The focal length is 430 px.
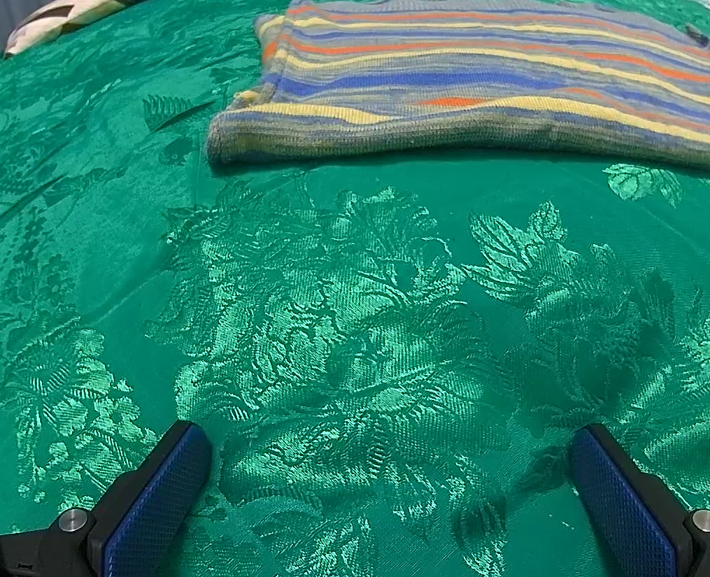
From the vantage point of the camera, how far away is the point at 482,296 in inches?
4.32

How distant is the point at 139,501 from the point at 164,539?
0.012 meters

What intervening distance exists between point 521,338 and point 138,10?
2.447 feet

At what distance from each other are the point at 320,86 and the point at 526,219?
0.392ft

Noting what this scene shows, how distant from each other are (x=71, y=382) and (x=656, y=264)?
18.0 centimetres

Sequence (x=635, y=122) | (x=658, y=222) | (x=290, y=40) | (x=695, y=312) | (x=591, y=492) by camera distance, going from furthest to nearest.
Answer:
(x=290, y=40) > (x=635, y=122) > (x=658, y=222) > (x=695, y=312) > (x=591, y=492)

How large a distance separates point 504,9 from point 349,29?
0.467 feet

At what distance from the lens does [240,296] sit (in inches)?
4.62

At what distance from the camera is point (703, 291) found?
0.103m

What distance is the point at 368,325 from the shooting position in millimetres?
108

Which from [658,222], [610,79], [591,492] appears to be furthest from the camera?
[610,79]

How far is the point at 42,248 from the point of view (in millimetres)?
144

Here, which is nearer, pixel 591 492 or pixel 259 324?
pixel 591 492

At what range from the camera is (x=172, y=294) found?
0.393ft

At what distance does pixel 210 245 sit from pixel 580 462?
0.121 metres

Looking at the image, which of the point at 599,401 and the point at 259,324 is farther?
the point at 259,324

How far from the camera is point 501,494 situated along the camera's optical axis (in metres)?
0.079

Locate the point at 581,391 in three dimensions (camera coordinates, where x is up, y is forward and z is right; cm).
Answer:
(-2.5, 9.1, 5.4)

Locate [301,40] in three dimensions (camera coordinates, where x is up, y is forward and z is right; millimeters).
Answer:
(153, 234, -36)

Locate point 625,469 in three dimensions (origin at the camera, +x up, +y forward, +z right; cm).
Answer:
(-3.6, 6.8, 5.3)

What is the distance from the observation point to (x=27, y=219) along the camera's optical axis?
0.526 ft

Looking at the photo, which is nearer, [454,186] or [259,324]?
[259,324]

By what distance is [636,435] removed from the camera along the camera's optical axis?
0.271 feet
